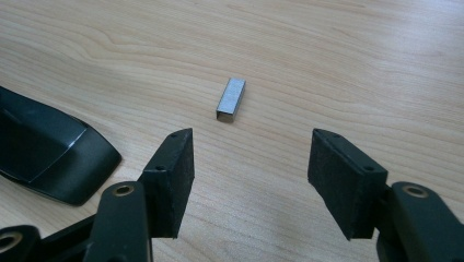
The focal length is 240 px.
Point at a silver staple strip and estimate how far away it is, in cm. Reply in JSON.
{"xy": [229, 103], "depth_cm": 16.7}
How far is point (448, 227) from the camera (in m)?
0.052
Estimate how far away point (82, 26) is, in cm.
24.0
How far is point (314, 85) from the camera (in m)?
0.189
